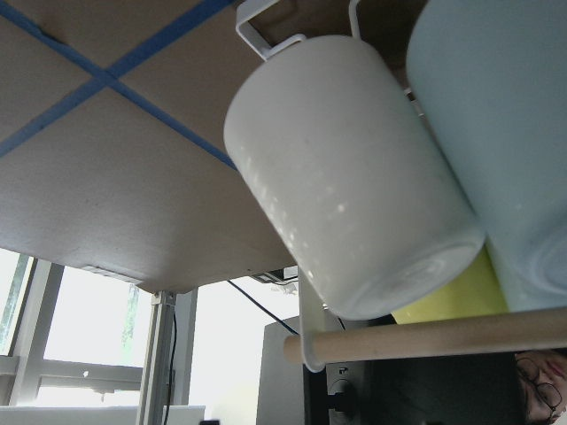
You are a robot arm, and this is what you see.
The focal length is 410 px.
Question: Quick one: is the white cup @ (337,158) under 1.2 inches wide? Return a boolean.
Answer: false

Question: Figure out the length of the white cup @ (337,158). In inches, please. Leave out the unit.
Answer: 3.9

